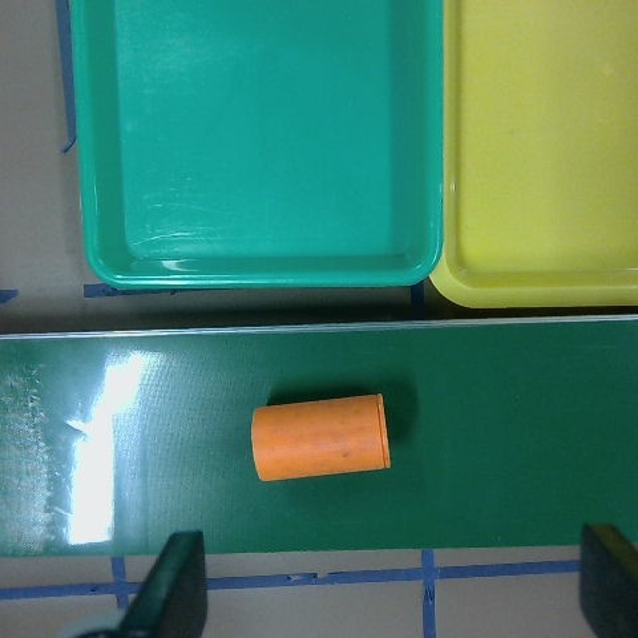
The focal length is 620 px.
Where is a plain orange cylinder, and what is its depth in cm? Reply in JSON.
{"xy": [335, 435], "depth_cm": 37.7}
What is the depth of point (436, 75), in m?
0.418
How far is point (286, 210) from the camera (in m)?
0.454
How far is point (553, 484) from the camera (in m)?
0.405
